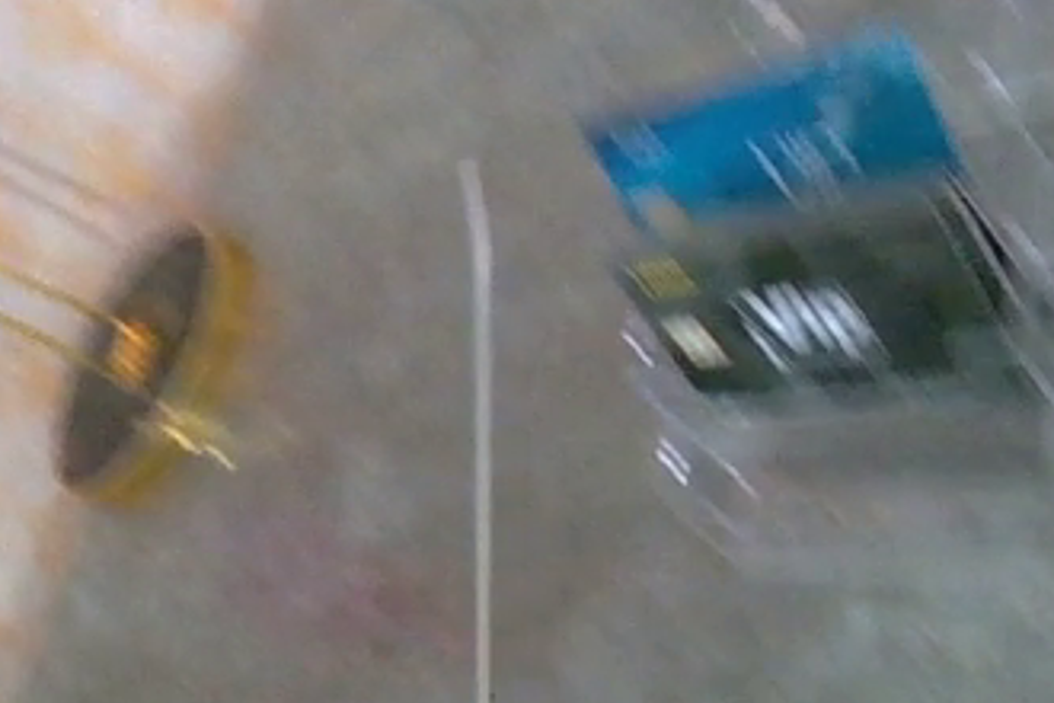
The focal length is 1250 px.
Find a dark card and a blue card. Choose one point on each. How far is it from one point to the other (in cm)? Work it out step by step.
Dark card: pixel (819, 311), depth ≈ 27.3 cm
Blue card: pixel (771, 142), depth ≈ 26.6 cm
Gap across the image ≈ 3.8 cm
Depth gap = 27.3 - 26.6 = 0.7 cm
Straight-line distance = √(gap across the image² + depth gap²) = √(3.8² + 0.7²) = 3.9 cm
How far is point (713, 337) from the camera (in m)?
0.30
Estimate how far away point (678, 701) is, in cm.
32.5
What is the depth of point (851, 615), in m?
0.30
